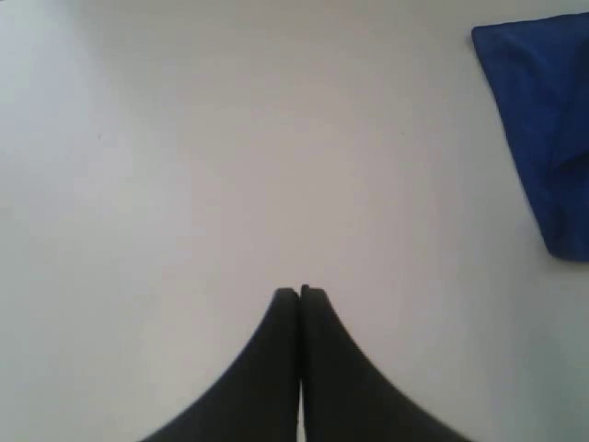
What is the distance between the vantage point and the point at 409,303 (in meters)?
0.417

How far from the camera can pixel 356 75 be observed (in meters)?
0.572

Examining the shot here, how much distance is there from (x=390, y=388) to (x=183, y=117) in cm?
52.5

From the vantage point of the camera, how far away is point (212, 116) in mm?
555

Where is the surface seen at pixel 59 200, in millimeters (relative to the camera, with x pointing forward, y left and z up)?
(504, 257, 0)

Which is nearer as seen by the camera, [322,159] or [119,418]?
[119,418]

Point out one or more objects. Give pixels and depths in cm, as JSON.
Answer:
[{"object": "blue towel", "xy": [545, 129], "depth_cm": 49.2}]

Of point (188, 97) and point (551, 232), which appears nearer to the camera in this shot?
point (551, 232)

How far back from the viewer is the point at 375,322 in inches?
16.15

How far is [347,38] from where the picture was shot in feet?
1.990

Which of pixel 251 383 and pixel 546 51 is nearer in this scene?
pixel 251 383

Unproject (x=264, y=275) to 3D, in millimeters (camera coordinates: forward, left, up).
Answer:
(442, 28, -73)

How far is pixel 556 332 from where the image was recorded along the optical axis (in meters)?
0.395

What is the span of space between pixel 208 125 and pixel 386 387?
0.504 meters

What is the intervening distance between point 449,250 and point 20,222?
0.448 m

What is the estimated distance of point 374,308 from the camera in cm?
41.7

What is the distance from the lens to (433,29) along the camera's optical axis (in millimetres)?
601

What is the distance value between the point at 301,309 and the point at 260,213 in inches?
14.87
